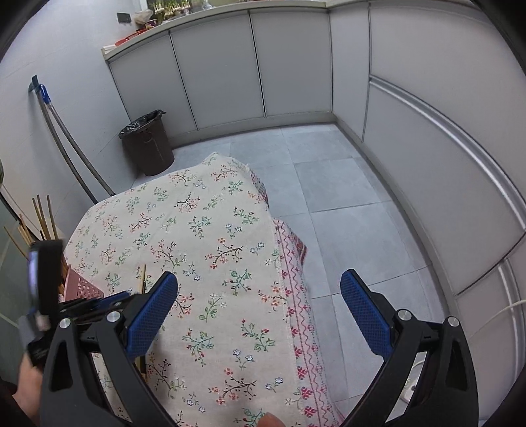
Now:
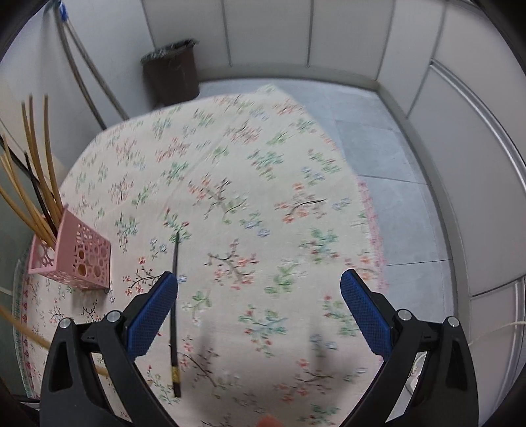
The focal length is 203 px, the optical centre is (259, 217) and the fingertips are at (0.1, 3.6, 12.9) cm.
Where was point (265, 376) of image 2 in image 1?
[202, 381]
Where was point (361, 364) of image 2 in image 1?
[277, 375]
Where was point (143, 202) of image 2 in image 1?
[122, 263]
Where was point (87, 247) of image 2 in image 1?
[85, 295]
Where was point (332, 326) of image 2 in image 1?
[249, 343]
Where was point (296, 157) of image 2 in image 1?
[223, 216]
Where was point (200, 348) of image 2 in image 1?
[159, 360]
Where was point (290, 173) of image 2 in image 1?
[217, 230]
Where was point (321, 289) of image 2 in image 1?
[238, 315]
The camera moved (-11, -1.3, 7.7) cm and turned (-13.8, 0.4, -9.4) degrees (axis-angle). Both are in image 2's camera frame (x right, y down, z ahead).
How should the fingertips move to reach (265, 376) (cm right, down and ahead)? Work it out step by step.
In image 1: (202, 381)
Lens distortion: too large to triangulate
Depth by eye: about 15.5 cm
Right of the camera: about 0.7 cm
Down from the camera: about 15.8 cm
Offset = (right, down, depth) - fingertips = (0.7, 15.8, 15.5) - (0.1, 3.6, 12.9) = (0.6, 12.2, 2.6) cm
Between the fingers? no
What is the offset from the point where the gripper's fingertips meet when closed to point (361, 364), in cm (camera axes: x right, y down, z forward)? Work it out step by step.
In image 1: (277, 375)
Lens distortion: too large to triangulate
Depth by eye: about 14.6 cm
Right of the camera: about 10.5 cm
Down from the camera: about 15.1 cm
Offset = (right, down, depth) - fingertips = (10.5, 15.1, 14.6) - (0.1, 3.6, 12.9) = (10.4, 11.5, 1.7) cm
Between the fingers? no
